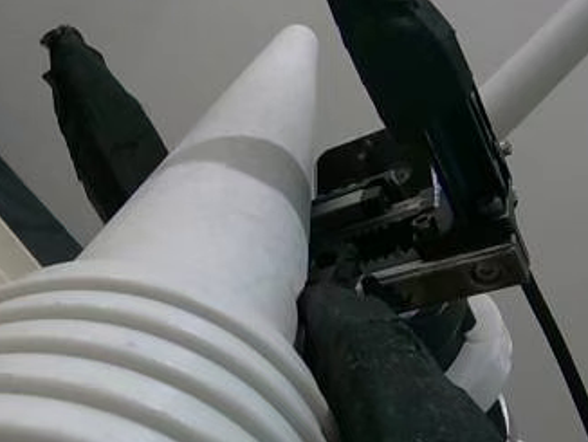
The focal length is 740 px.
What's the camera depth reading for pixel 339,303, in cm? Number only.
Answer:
9.6
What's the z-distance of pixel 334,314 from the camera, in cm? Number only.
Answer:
9.2
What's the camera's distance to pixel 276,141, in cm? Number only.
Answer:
14.8
